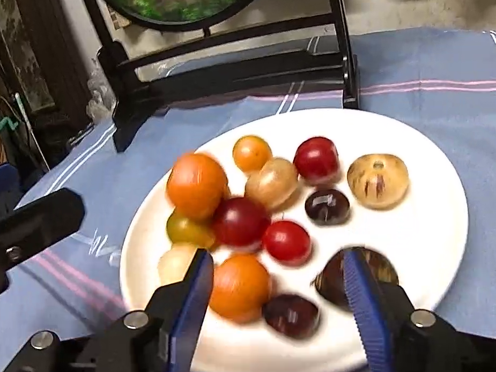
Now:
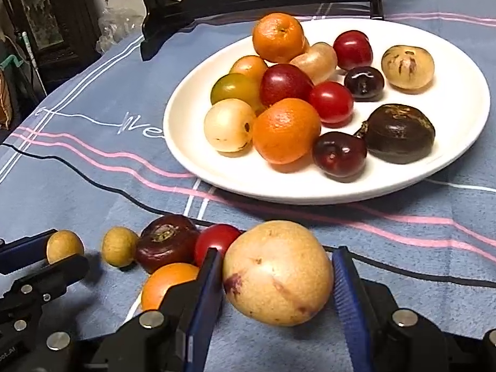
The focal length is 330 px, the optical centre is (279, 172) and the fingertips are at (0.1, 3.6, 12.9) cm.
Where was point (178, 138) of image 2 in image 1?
[134, 285]
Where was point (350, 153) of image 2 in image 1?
[299, 320]
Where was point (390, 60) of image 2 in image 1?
[355, 179]
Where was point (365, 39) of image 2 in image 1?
[330, 147]
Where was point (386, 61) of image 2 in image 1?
[351, 179]
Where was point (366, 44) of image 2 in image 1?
[331, 154]
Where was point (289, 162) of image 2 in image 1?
[242, 321]
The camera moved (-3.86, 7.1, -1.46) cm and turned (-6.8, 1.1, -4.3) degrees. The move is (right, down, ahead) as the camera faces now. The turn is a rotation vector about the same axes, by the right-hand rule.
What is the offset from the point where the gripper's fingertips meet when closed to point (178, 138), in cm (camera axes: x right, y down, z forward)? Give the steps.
Same point in image 1: (134, 285)
Lens distortion: too large to triangulate
Depth ≈ 23.0 cm
Right of the camera ≈ -7.3 cm
Down from the camera ≈ -2.5 cm
From the fingertips = (right, down, depth) − fingertips = (-7.3, -2.5, 23.0) − (0.1, 3.6, 12.9) = (-7.4, -6.1, 10.1) cm
If I closed now, would that point be between the fingertips? no
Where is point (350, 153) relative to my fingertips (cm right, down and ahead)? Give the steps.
Same point in image 1: (299, 320)
Lens distortion: too large to triangulate
Depth ≈ 18.5 cm
Right of the camera = (x − centre x) × depth ÷ focal length = (350 − 279) × 18.5 ÷ 330 = 4.0 cm
Down from the camera = (y − centre y) × depth ÷ focal length = (153 − 172) × 18.5 ÷ 330 = -1.1 cm
From the fingertips = (right, down, depth) − fingertips = (4.0, -1.1, 18.5) − (0.1, 3.6, 12.9) = (3.9, -4.7, 5.6) cm
If I closed now, would that point be between the fingertips? no
